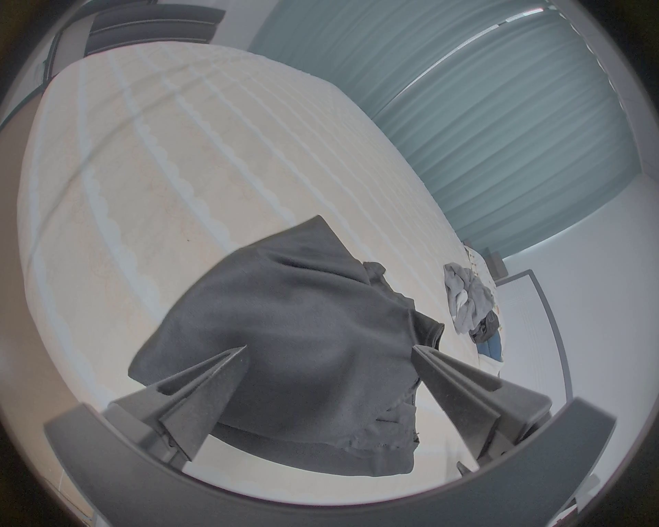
Work out which of the surface at [166, 258] and the surface at [292, 125] is closer to the camera. Reply in plain English. Answer: The surface at [166, 258] is nearer the lens.
What is the true 3D distance from the surface at [255, 273] to the surface at [219, 308] (cm)? Reply in plain English. Answer: Around 4.0 centimeters.
Find the depth of the surface at [316, 326]. Measure in cm. Reply in plain English. Answer: It's about 15.2 centimeters away.
